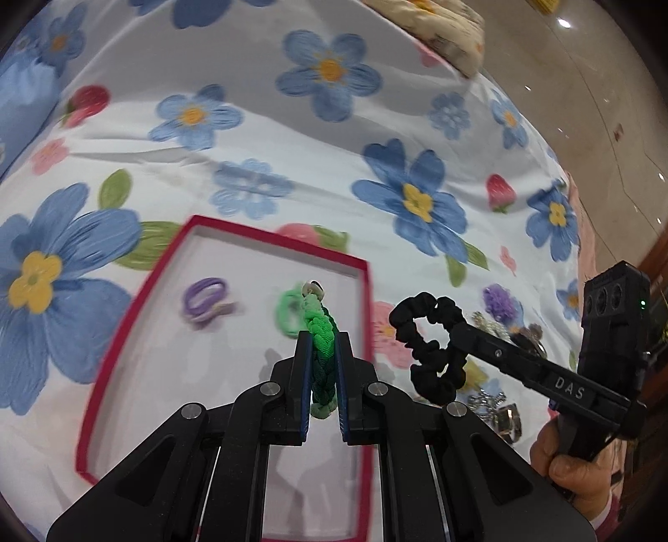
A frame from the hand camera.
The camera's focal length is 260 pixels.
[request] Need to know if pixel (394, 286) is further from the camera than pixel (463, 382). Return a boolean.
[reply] true
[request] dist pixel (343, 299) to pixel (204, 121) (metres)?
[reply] 0.332
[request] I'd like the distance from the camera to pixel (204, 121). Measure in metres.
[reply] 0.313
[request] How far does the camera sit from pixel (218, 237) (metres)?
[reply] 0.276
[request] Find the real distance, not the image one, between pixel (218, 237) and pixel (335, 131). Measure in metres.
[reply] 0.273
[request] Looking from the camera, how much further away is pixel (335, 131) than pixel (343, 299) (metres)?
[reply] 0.109
